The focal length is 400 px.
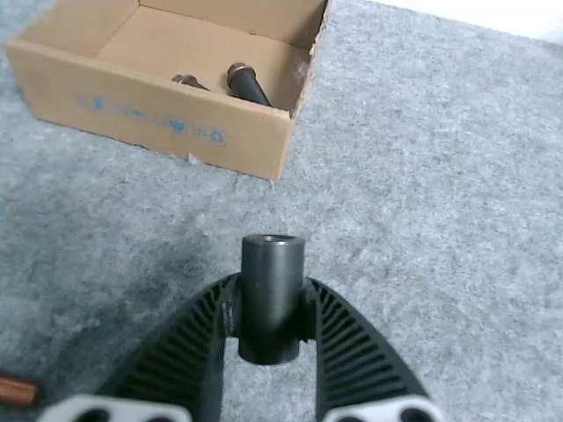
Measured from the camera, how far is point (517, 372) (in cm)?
18.7

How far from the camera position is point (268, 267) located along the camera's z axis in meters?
0.117

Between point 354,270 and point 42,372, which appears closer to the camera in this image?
point 42,372

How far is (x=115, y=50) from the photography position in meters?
0.281

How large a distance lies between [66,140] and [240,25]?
0.163 m

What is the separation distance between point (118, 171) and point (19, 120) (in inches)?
2.80

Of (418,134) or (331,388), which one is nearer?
(331,388)

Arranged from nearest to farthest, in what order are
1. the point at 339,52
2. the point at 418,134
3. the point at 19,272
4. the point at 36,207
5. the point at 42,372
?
1. the point at 42,372
2. the point at 19,272
3. the point at 36,207
4. the point at 418,134
5. the point at 339,52

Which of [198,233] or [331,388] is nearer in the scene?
[331,388]

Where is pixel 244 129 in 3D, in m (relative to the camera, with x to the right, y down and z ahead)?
(-0.024, -0.043, 0.206)

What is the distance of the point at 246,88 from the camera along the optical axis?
0.833ft

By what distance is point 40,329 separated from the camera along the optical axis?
0.168 metres

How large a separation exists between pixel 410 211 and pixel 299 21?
6.77 inches

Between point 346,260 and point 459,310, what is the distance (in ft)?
0.203

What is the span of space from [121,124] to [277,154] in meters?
0.089

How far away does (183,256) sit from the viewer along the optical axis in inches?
7.75

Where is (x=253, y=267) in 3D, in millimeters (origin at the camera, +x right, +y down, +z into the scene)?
(-11, 17, 118)

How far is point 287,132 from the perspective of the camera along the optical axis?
0.663 feet

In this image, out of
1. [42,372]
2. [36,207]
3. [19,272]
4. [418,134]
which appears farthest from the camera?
[418,134]

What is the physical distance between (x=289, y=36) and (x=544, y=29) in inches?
10.21

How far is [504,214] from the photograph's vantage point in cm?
24.6

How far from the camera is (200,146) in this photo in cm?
22.3

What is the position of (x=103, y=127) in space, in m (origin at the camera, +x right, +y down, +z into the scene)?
(-0.107, -0.048, 0.227)
